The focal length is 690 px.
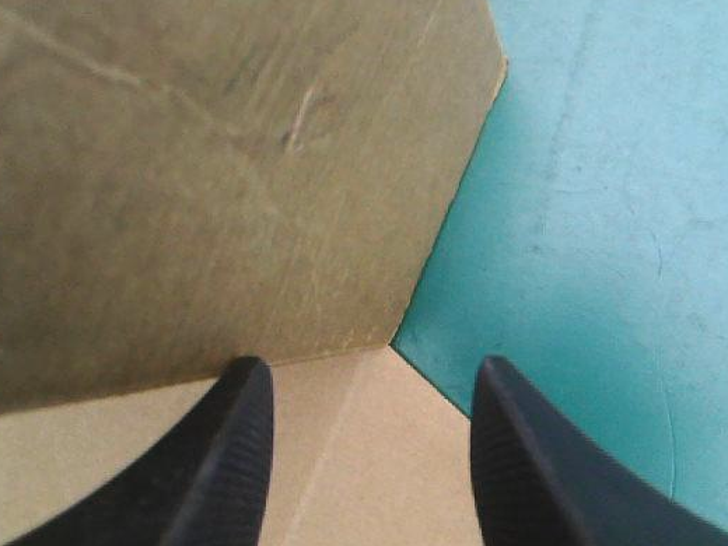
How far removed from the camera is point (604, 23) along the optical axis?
21.0cm

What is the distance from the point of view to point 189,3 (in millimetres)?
78

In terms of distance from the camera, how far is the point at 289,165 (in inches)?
4.45

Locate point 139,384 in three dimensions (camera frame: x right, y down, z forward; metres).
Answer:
(-0.033, 0.016, 0.104)

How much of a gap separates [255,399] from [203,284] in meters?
0.019

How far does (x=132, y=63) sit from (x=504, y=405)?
0.219ft

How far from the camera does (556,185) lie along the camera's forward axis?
0.211 metres

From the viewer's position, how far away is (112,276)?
88mm

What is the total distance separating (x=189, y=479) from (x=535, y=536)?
0.136ft

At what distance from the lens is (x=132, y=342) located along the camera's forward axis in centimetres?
9.8

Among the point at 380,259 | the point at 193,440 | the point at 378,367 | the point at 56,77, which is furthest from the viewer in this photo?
the point at 378,367

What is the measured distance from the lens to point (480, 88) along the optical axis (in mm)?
192

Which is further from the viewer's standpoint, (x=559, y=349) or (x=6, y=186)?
(x=559, y=349)

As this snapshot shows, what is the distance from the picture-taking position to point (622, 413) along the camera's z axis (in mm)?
203

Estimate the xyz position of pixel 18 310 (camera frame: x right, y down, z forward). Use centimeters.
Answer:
(-3.8, 0.4, 7.8)

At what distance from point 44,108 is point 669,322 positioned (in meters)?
0.181

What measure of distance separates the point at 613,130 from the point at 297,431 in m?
0.134

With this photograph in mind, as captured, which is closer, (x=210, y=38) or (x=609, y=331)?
(x=210, y=38)

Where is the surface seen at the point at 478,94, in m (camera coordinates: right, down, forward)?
(0.032, -0.050, 0.191)

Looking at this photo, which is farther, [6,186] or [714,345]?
[714,345]

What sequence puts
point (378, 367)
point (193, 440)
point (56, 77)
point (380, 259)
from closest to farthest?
point (56, 77) < point (193, 440) < point (380, 259) < point (378, 367)

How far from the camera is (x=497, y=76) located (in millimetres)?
204

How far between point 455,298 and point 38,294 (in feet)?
0.506
